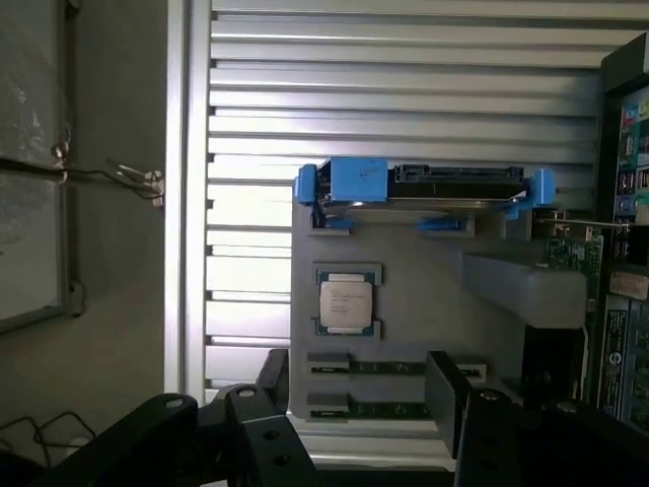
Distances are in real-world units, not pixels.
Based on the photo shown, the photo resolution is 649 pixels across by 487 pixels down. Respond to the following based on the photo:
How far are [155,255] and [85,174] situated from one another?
0.668 meters

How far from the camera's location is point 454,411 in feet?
0.341

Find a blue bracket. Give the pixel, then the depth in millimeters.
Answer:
(351, 183), 182 millimeters

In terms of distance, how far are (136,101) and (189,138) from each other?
3.158ft

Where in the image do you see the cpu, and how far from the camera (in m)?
(347, 301), 0.325 m

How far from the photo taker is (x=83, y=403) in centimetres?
122.2

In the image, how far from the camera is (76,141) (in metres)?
1.159

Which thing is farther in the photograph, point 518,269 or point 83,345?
point 83,345

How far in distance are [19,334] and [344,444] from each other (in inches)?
50.94

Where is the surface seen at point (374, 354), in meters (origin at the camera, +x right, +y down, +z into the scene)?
(0.044, 0.091, 0.341)

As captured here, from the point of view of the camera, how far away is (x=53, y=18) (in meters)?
1.073

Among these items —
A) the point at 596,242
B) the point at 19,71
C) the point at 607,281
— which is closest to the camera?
the point at 596,242

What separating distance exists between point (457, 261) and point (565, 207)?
10.4 cm

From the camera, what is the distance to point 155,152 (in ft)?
3.778

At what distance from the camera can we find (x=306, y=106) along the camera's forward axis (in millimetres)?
341

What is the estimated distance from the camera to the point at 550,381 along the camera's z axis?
0.283 meters

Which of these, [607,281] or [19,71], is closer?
[607,281]

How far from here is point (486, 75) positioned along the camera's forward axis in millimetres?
334

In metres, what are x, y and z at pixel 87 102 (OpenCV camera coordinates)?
(-0.689, -0.424, 1.154)
